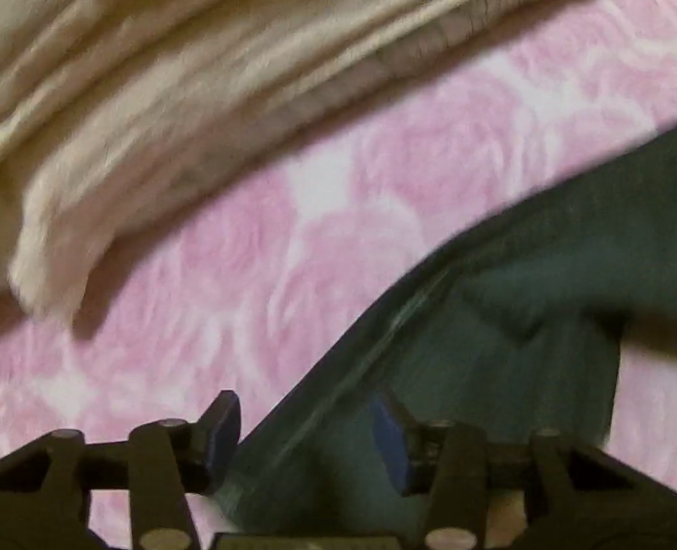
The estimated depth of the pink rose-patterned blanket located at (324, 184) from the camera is 35 cm.
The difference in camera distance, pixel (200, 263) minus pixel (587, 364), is 12 cm.
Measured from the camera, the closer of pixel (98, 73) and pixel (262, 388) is pixel (98, 73).
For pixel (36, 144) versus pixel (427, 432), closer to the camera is pixel (427, 432).
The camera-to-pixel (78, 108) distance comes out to 27 cm.
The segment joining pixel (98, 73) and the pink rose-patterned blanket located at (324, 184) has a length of 18 cm.
